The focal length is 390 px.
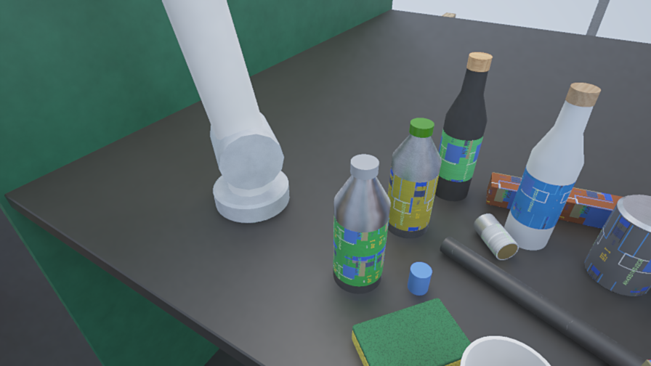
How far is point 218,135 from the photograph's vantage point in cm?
54.5

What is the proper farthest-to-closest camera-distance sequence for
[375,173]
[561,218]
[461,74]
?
[461,74]
[561,218]
[375,173]

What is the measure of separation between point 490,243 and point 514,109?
0.510 meters

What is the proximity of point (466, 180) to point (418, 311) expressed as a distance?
0.862 feet

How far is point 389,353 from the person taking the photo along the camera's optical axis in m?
0.405

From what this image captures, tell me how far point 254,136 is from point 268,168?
2.26 inches

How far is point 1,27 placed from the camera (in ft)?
1.939

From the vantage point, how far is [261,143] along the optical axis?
0.538 metres

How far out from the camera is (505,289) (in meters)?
0.481

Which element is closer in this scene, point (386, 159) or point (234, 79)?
point (234, 79)

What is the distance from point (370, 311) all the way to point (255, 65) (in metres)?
0.830

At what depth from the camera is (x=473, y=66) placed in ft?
1.739

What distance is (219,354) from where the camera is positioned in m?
1.389

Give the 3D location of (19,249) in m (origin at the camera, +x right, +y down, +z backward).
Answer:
(-1.415, 0.308, -1.808)

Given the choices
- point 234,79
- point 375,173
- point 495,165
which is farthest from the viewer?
point 495,165

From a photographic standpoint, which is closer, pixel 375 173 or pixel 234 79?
pixel 375 173

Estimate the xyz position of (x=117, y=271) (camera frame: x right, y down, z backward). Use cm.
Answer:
(-28.4, 12.0, -53.2)

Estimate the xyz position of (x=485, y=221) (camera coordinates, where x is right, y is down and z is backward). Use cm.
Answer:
(22.9, 5.6, -55.8)

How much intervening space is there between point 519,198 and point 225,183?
0.437 metres

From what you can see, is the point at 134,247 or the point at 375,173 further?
the point at 134,247

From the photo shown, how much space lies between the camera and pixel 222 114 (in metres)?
0.514

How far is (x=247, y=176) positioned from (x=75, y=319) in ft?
2.029

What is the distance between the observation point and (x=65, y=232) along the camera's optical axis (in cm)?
58.8
